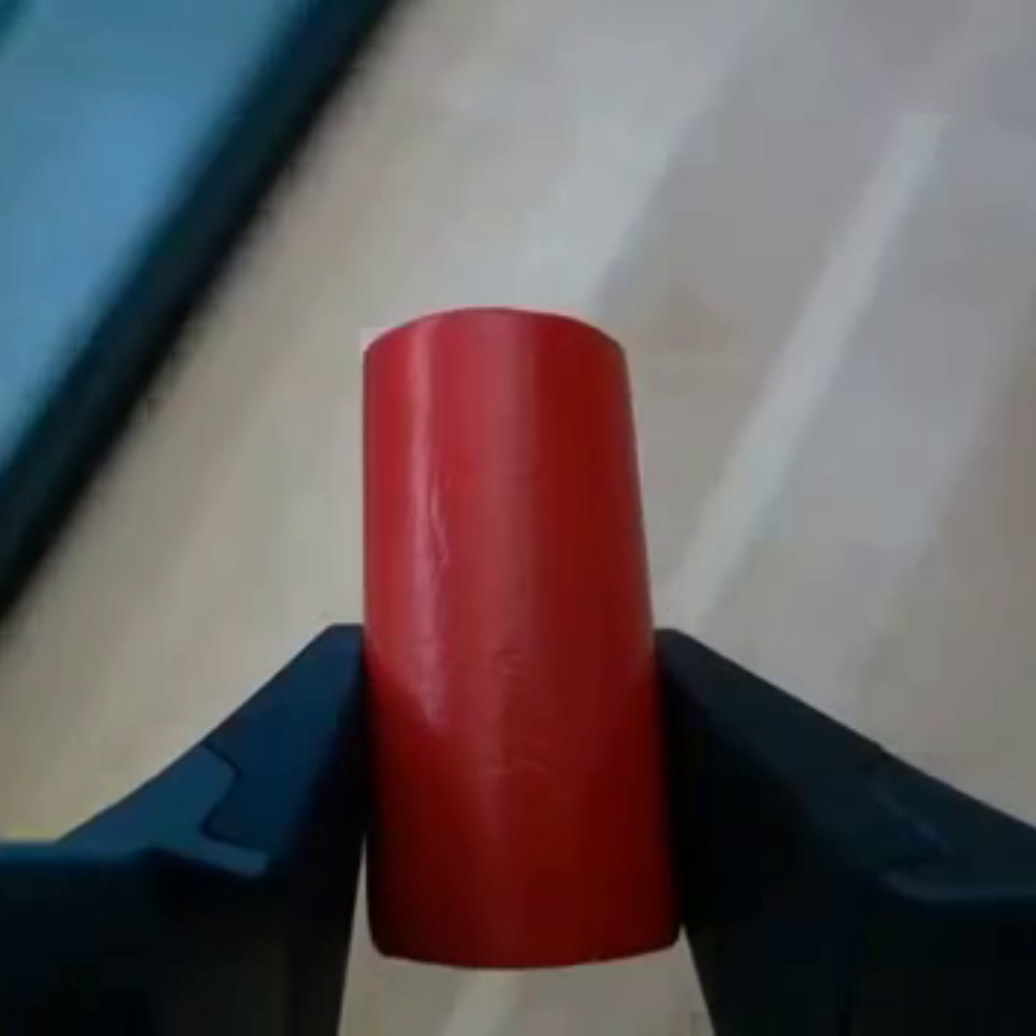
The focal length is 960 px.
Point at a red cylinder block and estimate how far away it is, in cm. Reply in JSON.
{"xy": [518, 768], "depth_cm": 8.2}
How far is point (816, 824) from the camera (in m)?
0.066
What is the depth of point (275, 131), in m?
0.262
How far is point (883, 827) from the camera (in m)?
0.063
